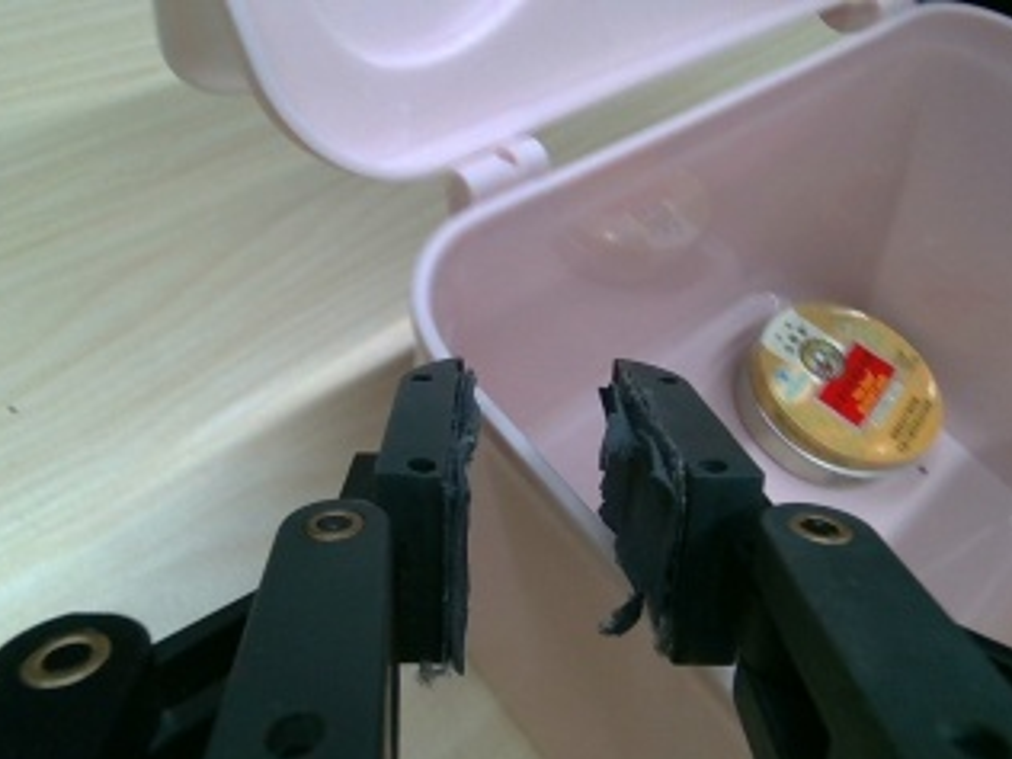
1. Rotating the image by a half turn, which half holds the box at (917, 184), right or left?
left
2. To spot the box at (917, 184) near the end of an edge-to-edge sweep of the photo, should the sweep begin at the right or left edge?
left
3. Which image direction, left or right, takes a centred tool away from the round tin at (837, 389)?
left
